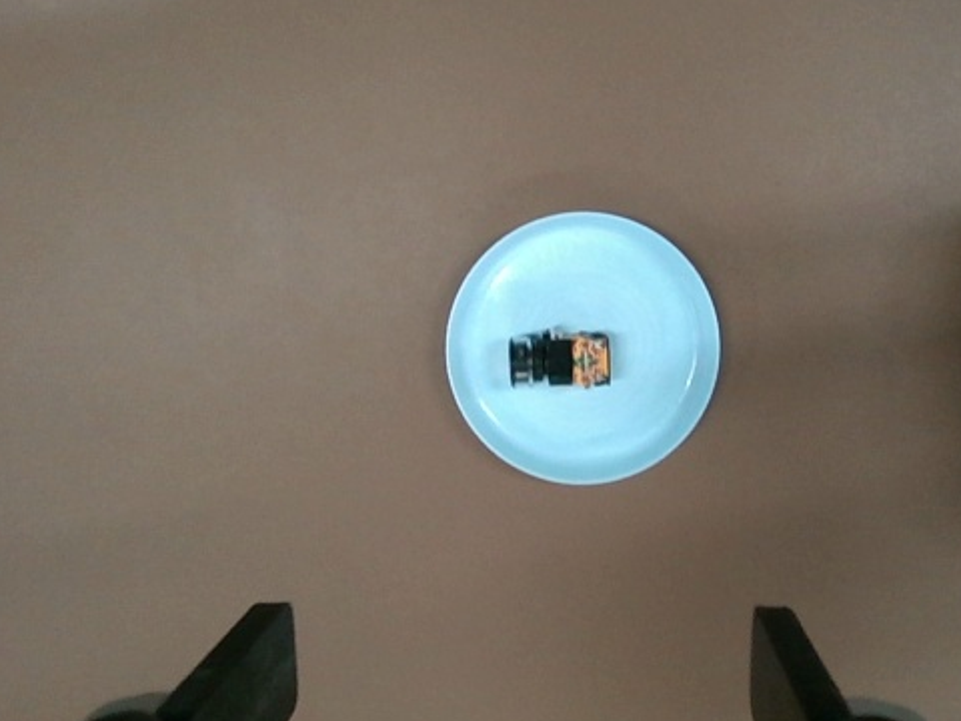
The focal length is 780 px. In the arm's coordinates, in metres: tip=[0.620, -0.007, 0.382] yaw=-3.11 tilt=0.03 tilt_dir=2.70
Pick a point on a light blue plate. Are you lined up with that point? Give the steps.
Light blue plate: at (569, 271)
Where the gripper would land: (545, 390)
Gap right in the image ≈ 0.019 m
Gap up in the image ≈ 0.082 m
Image right, in the arm's axes = (cos(yaw), sin(yaw)) = (cos(-3.11), sin(-3.11)) = (-1.000, -0.032)
Image up, in the arm's axes = (-sin(yaw), cos(yaw)) = (0.032, -1.000)
Move = gap right × image right + gap up × image up = 0.019 × (-1.000, -0.032) + 0.082 × (0.032, -1.000) = (-0.016, -0.083) m
Target = tip + move = (0.620, -0.007) + (-0.016, -0.083) = (0.604, -0.090) m
Length of the move = √((-0.016)² + (-0.083)²) = 0.085 m
Lined up (within 0.02 m)? 0.085 ≥ 0.02, so no
